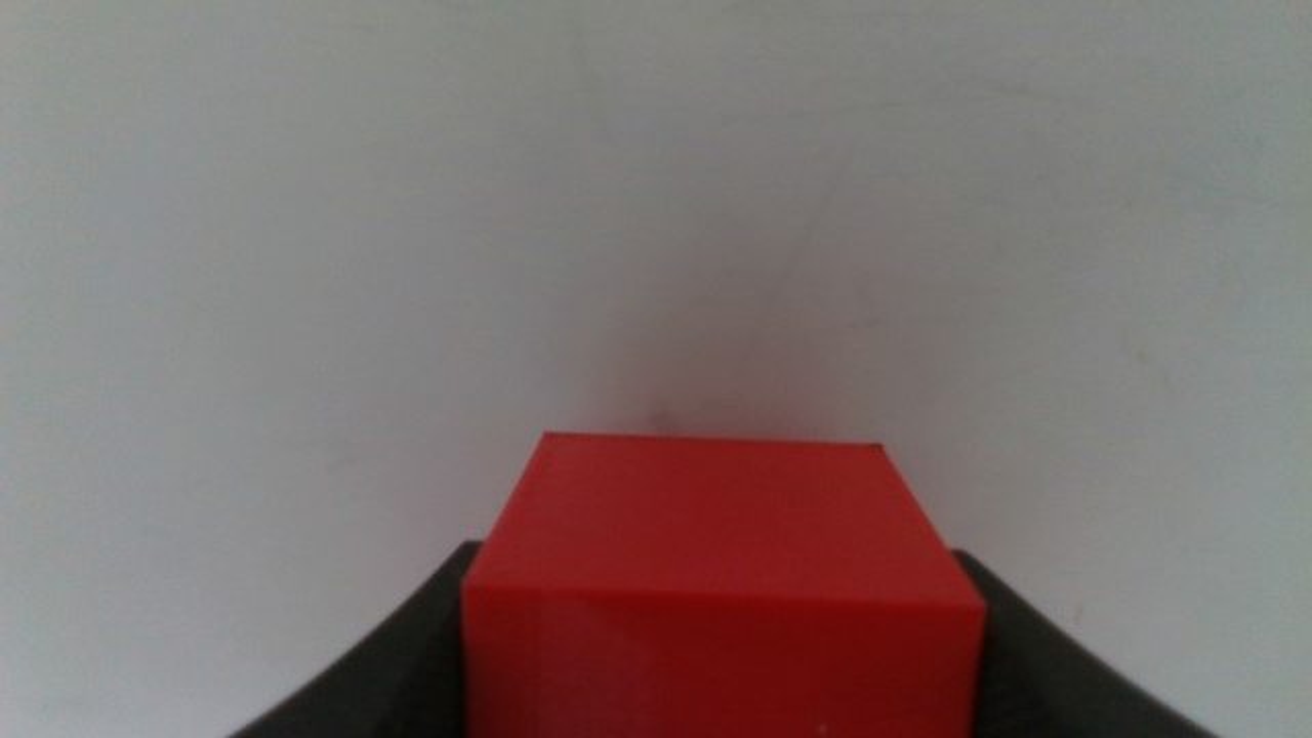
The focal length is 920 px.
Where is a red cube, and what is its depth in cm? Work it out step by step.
Location: (718, 593)
Opposite edges: (464, 585), (970, 585)
Span in the image = 970 − 464 = 506 px
Actual span ≈ 5.5 cm
Depth = focal length × actual span / span in the image = 920 × 5.5 / 506 = 10.0 cm
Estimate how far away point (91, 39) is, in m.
0.146
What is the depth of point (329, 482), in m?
0.161
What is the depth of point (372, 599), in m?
0.164
